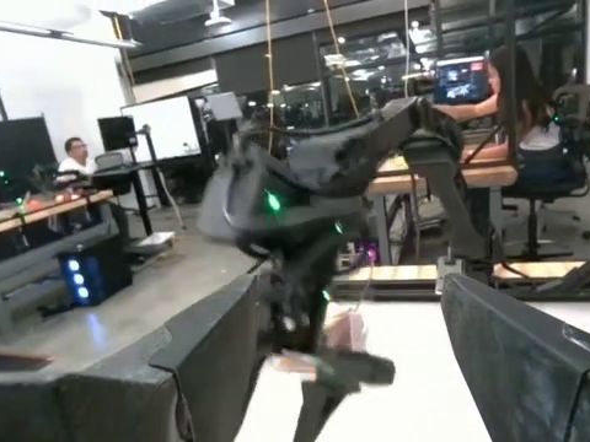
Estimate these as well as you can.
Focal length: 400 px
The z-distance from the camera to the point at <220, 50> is 16ft.
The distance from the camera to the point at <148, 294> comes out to 11ft.
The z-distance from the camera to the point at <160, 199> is 18ft.
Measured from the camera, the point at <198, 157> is 16ft away.
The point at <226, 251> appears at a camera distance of 13ft.
